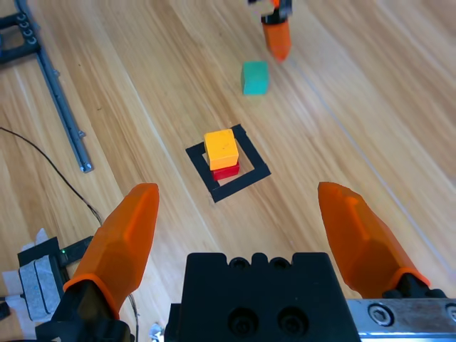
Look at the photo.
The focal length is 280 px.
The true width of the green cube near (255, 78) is 46 millimeters.
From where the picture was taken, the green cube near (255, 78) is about 459 millimeters away.
